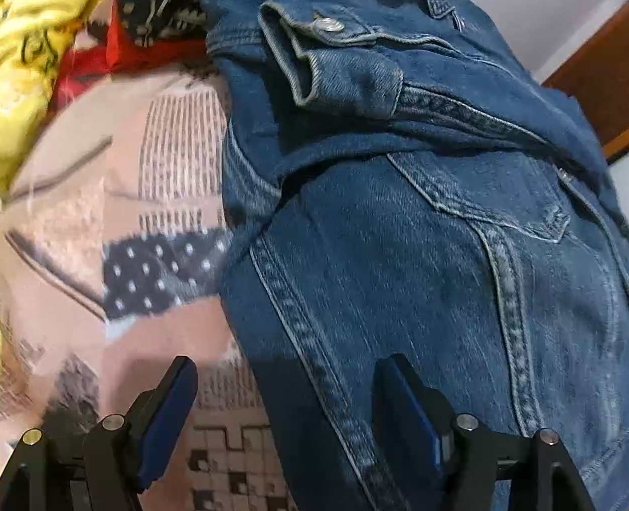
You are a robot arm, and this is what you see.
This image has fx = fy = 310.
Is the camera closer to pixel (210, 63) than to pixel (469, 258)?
no
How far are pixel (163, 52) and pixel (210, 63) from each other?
4.6cm
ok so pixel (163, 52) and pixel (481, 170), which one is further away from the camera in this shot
pixel (163, 52)
